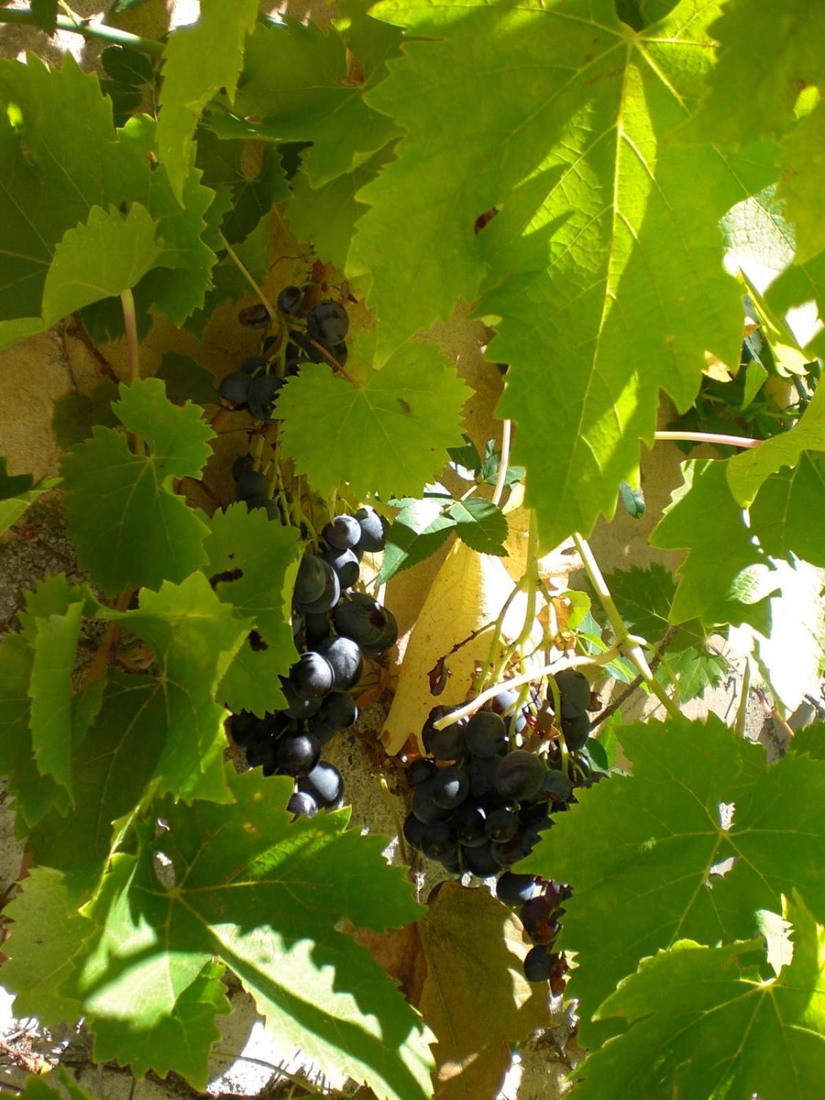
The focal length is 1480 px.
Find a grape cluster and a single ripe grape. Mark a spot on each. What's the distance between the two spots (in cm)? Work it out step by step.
Grape cluster: at (500, 804), depth ≈ 43.0 cm
Single ripe grape: at (366, 623), depth ≈ 42.3 cm
Gap across the image ≈ 6.6 cm
Depth gap = 43.0 - 42.3 = 0.7 cm
Distance = √(gap across the image² + depth gap²) = √(6.6² + 0.7²) = 6.6 cm
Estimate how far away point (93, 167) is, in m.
0.377
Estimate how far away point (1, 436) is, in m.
0.407
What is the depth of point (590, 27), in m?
0.332
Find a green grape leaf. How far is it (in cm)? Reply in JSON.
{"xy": [104, 781], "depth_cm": 36.4}
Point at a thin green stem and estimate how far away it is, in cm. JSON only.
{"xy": [619, 627], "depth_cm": 43.1}
